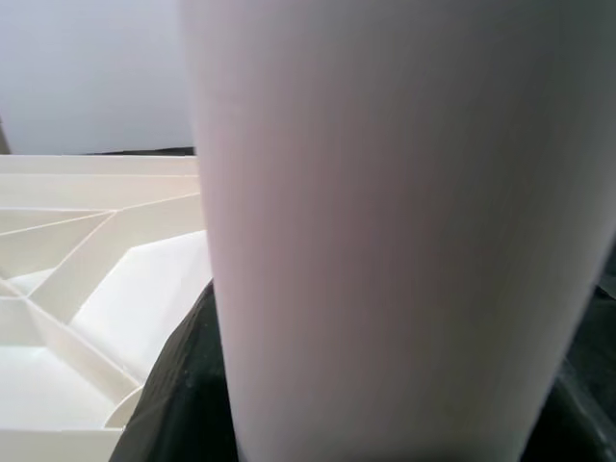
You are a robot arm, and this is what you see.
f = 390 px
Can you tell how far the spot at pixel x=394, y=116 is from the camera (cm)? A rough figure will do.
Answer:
Approx. 4cm.
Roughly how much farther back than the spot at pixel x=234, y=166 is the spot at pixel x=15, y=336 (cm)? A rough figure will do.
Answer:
Approx. 13cm.
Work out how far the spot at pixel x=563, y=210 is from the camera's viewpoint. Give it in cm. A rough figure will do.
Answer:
Approx. 5cm.
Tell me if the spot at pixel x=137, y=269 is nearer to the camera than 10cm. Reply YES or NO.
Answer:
NO.
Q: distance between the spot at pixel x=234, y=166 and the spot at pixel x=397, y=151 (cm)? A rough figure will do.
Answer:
Approx. 2cm.
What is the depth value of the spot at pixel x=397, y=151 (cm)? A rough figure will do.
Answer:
Approx. 4cm.
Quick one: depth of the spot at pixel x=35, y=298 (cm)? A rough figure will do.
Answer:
Approx. 19cm.
